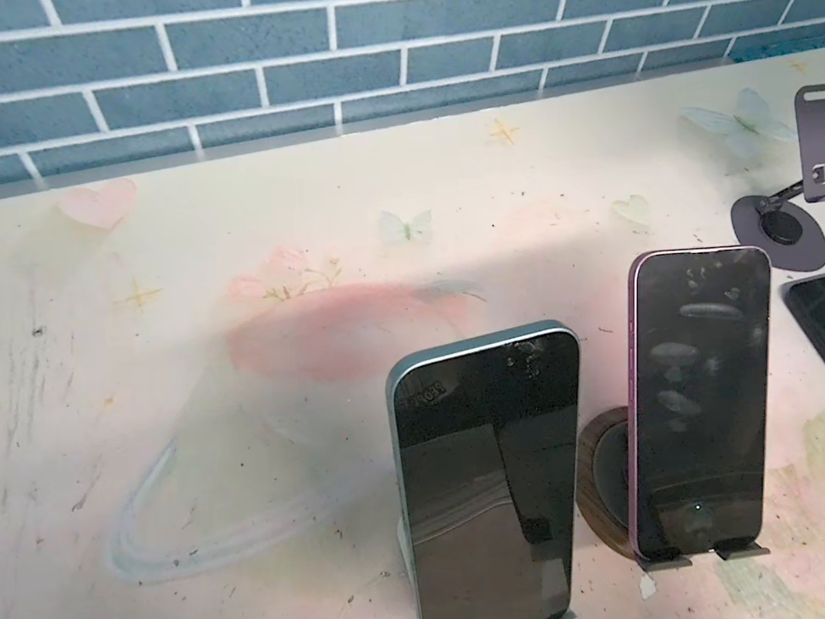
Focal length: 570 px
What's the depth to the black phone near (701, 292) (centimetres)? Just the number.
26.7
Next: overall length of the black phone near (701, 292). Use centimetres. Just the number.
14.3
